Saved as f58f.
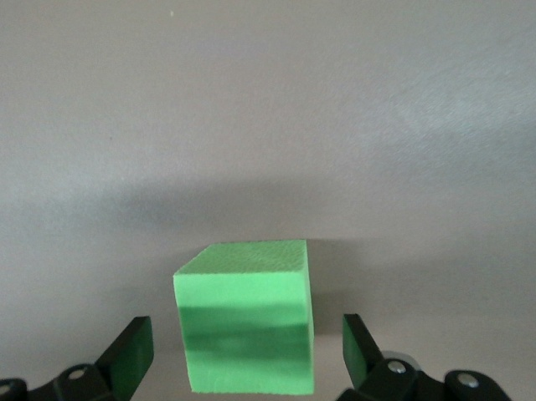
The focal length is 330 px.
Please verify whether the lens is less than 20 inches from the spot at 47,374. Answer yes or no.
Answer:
yes
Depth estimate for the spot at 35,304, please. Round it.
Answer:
9 inches
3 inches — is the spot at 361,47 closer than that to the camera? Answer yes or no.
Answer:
no
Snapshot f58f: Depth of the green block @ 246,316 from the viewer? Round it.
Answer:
5 inches
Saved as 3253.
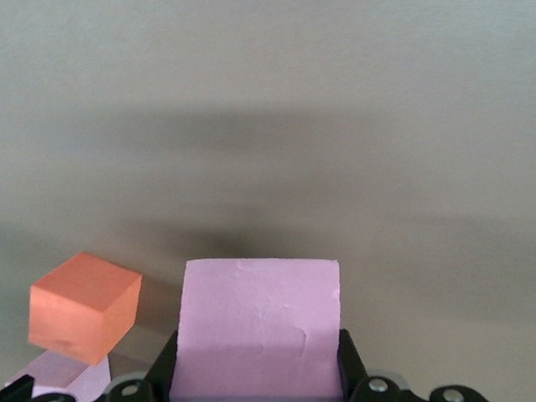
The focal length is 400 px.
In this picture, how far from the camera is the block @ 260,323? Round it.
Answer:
6 inches
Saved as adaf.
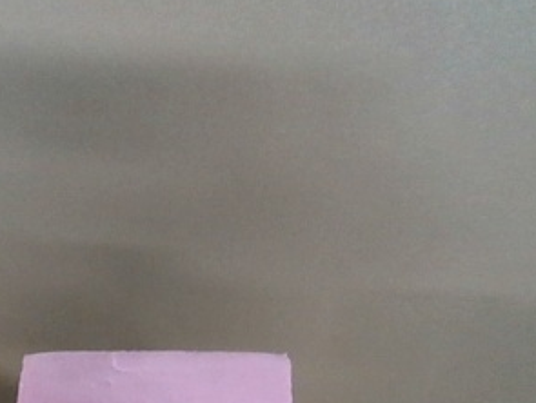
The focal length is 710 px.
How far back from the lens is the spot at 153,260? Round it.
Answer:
12 inches
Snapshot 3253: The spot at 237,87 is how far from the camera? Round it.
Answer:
11 inches
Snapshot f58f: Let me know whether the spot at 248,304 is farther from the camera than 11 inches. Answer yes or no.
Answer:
no
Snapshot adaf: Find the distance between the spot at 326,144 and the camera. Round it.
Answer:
11 inches
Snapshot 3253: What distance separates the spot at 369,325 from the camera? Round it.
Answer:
13 inches
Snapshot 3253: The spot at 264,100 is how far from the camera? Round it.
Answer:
11 inches
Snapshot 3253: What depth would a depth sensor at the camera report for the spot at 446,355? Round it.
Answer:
12 inches
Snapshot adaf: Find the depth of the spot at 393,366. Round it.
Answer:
12 inches
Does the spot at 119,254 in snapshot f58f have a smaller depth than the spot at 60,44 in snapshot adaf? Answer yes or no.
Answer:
yes
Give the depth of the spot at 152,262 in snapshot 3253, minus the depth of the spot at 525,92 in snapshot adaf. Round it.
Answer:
4 inches
